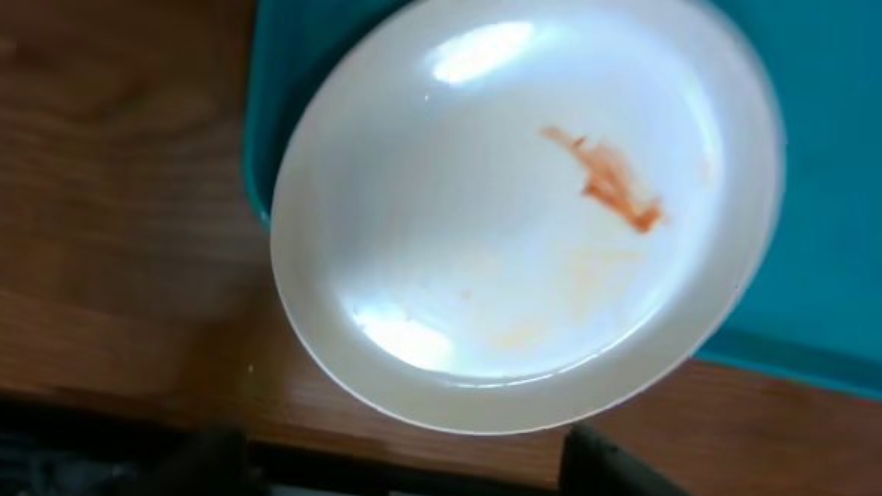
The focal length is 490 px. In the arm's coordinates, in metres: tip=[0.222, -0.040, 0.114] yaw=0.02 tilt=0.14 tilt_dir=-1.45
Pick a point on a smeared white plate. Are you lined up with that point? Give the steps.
Smeared white plate: pixel (507, 226)
Spot straight below the gripper: (398, 198)
Offset right in the picture ≈ 0.044 m
Offset up in the picture ≈ -0.013 m
Picture right, in the arm's axes = (cos(yaw), sin(yaw)) = (cos(0.02), sin(0.02)) = (1.000, 0.020)
Picture up, in the arm's axes = (-sin(yaw), cos(yaw)) = (-0.020, 1.000)
Move = offset right × picture right + offset up × picture up = 0.044 × (1.000, 0.020) + (-0.013) × (-0.020, 1.000) = (0.044, -0.012) m
New position = tip + move = (0.222, -0.040) + (0.044, -0.012) = (0.266, -0.052) m
Distance to move = √(0.044² + (-0.012)²) = 0.046 m
Lined up (within 0.02 m)? 0.046 ≥ 0.02, so no
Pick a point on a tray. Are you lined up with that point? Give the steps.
Tray: pixel (822, 226)
Spot straight below the gripper: (398, 198)
Offset right in the picture ≈ 0.183 m
Offset up in the picture ≈ -0.019 m
Picture right, in the arm's axes = (cos(yaw), sin(yaw)) = (cos(0.02), sin(0.02)) = (1.000, 0.020)
Picture up, in the arm's axes = (-sin(yaw), cos(yaw)) = (-0.020, 1.000)
Move = offset right × picture right + offset up × picture up = 0.183 × (1.000, 0.020) + (-0.019) × (-0.020, 1.000) = (0.183, -0.015) m
New position = tip + move = (0.222, -0.040) + (0.183, -0.015) = (0.405, -0.055) m
Distance to move = √(0.183² + (-0.015)²) = 0.184 m
Lined up (within 0.02 m)? 0.184 ≥ 0.02, so no
